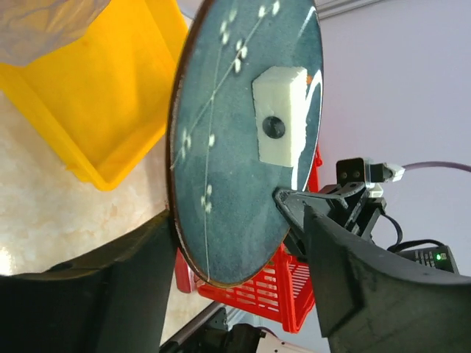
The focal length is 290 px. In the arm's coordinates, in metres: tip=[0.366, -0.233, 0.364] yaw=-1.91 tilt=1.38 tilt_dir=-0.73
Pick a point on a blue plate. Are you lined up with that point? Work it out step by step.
Blue plate: at (231, 226)
Where the gripper would land, going straight down: (205, 216)
Gap right in the image ~ 0.040 m
Gap up in the image ~ -0.001 m
Image right, in the arm's axes = (cos(yaw), sin(yaw)) = (cos(-1.91), sin(-1.91)) = (-0.333, -0.943)
Image up, in the arm's axes = (-sin(yaw), cos(yaw)) = (0.943, -0.333)
Move = gap right * image right + gap up * image up = 0.040 * (-0.333, -0.943) + (-0.001) * (0.943, -0.333) = (-0.014, -0.037) m
Goal = tip + move = (0.366, -0.233) + (-0.014, -0.037) = (0.352, -0.270) m
Distance to move = sqrt((-0.014)**2 + (-0.037)**2) = 0.040 m
Lined up (within 0.02 m)? 0.040 >= 0.02, so no
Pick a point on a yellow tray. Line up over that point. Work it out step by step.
Yellow tray: at (96, 95)
Where the gripper would land, going straight down: (205, 216)
Gap right in the image ~ 0.116 m, ignoring height (the point only appears left of the landing spot because of the viewpoint)
Gap up in the image ~ 0.227 m
Image right, in the arm's axes = (cos(yaw), sin(yaw)) = (cos(-1.91), sin(-1.91)) = (-0.333, -0.943)
Image up, in the arm's axes = (-sin(yaw), cos(yaw)) = (0.943, -0.333)
Move = gap right * image right + gap up * image up = 0.116 * (-0.333, -0.943) + 0.227 * (0.943, -0.333) = (0.175, -0.185) m
Goal = tip + move = (0.366, -0.233) + (0.175, -0.185) = (0.541, -0.418) m
Distance to move = sqrt(0.175**2 + (-0.185)**2) = 0.255 m
Lined up already (within 0.02 m)? 0.255 >= 0.02, so no
